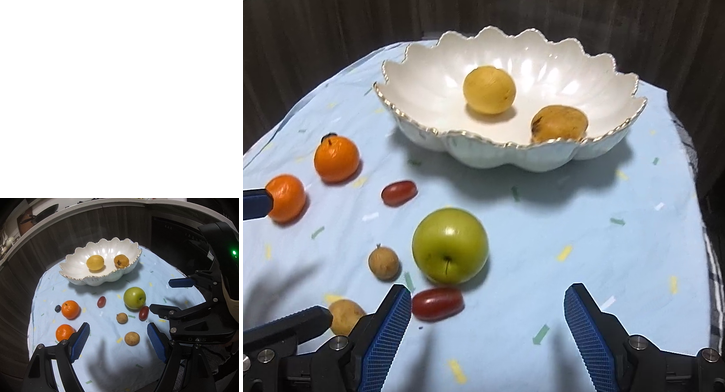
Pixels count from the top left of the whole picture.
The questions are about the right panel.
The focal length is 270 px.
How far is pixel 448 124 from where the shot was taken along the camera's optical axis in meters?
0.283

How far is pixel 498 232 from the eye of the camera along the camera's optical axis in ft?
0.661

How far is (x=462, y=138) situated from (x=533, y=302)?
0.116m

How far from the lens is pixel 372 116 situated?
0.308 metres

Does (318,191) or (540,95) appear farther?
(540,95)

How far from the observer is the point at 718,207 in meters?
0.549

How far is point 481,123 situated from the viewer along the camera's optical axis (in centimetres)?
28.6

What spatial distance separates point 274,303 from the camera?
0.151 meters

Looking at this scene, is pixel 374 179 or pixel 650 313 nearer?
pixel 650 313

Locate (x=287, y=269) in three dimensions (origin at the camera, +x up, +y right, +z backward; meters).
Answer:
(-0.055, -0.158, -0.171)

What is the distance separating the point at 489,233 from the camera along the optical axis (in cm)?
20.1

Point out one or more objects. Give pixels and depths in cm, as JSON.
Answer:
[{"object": "white scalloped bowl", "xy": [430, 97], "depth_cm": 31.1}, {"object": "green apple", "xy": [449, 252], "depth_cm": 15.0}, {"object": "cloth-covered table", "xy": [638, 265], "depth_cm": 17.8}]

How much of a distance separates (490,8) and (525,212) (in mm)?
639

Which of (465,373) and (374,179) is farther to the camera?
(374,179)

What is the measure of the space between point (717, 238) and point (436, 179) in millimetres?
724

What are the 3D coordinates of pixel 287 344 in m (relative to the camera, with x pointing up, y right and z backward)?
(-0.054, -0.075, -0.071)

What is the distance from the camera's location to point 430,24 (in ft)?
2.269

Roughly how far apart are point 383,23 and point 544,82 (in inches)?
27.91
